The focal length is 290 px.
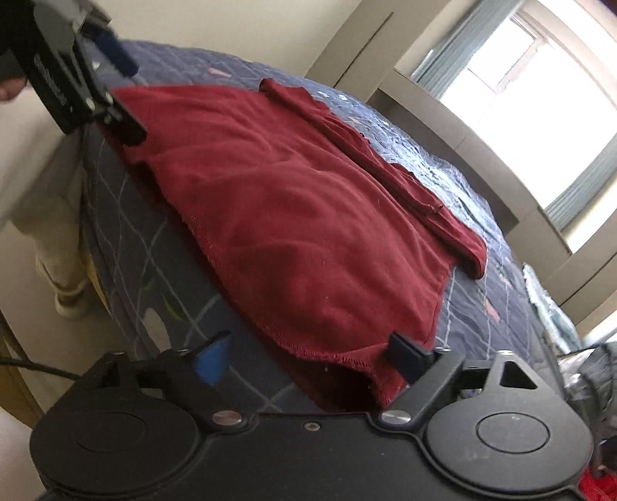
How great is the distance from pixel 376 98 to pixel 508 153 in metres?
1.24

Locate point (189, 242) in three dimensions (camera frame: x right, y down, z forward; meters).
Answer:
(-0.079, -0.014, 0.172)

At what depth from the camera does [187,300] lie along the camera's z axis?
17.3cm

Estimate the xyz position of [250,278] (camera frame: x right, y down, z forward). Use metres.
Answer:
(-0.036, 0.008, 0.162)

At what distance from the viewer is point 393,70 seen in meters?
1.67

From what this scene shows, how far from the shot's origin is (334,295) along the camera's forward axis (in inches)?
6.99

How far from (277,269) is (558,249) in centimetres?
224.8

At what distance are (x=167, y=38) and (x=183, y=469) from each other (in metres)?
1.59

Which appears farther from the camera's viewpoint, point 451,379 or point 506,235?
point 506,235

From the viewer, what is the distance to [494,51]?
5.440 feet

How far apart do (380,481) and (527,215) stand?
2178 millimetres

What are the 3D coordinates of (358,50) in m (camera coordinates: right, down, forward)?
(0.337, -1.602, 1.699)

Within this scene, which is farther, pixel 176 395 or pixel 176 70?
pixel 176 70

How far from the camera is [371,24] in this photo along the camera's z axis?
1557 mm

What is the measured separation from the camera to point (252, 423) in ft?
0.18

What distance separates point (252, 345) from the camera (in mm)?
160

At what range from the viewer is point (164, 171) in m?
0.17

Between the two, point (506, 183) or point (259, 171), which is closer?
point (259, 171)

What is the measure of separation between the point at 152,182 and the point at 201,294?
3.55 inches

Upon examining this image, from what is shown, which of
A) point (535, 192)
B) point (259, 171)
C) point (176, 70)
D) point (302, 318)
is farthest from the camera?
point (535, 192)

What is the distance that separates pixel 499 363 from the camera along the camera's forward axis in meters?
0.07

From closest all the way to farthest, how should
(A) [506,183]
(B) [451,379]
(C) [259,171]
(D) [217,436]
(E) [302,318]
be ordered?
(D) [217,436], (B) [451,379], (E) [302,318], (C) [259,171], (A) [506,183]

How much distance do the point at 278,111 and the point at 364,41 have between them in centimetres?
194.2
